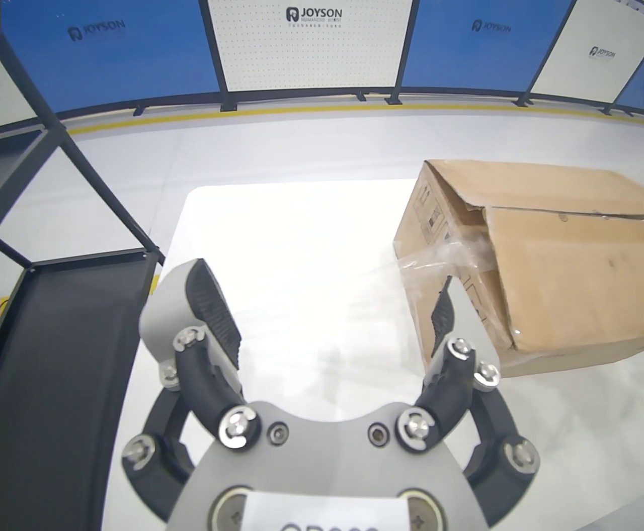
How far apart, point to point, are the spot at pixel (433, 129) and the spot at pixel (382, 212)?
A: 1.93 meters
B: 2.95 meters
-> A
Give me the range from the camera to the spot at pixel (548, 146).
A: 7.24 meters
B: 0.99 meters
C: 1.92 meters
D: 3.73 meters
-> C
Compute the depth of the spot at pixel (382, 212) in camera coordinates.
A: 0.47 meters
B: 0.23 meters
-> A
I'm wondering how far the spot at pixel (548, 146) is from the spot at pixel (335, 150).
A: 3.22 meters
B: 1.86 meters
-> B
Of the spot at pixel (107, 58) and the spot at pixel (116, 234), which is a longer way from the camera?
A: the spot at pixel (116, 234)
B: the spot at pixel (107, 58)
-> B
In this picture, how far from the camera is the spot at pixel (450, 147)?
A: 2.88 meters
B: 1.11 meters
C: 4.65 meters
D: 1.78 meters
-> D
